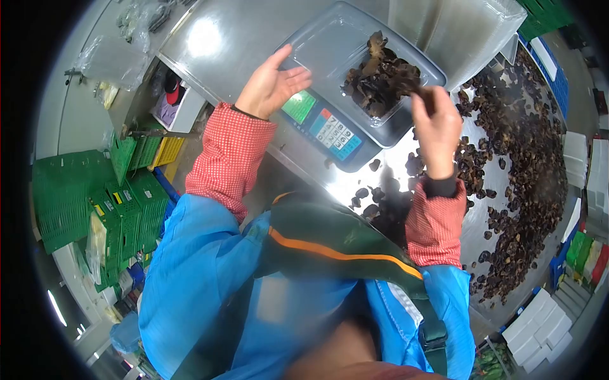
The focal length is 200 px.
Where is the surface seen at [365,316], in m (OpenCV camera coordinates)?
(0.039, 0.125, 0.159)

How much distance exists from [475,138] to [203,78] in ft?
2.881

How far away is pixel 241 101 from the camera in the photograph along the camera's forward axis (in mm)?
240

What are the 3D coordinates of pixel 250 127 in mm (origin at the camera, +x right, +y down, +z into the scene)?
(-102, -83, 239)

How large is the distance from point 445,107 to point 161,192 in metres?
1.709

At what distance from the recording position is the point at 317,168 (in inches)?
20.37

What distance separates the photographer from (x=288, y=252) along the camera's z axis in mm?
212

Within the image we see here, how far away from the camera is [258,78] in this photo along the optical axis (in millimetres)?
236

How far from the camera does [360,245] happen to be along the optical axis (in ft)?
0.824

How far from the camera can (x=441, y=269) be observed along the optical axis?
263 mm

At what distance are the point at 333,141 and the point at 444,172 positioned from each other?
26.1cm

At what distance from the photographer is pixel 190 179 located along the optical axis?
260 millimetres

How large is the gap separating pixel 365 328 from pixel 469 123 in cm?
59.2

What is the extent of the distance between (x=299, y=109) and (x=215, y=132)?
246 mm

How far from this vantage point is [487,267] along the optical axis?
0.502 meters

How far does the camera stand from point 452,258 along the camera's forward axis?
27.2cm

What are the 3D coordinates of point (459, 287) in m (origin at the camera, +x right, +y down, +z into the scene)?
(0.212, 0.157, 0.227)
